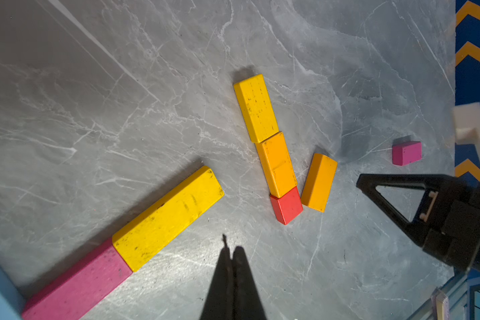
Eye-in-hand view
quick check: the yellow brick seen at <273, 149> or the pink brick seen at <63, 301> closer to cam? The pink brick
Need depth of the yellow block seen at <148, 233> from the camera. 0.178 m
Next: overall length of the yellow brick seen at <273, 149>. 0.060 m
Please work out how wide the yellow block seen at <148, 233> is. 0.032 m
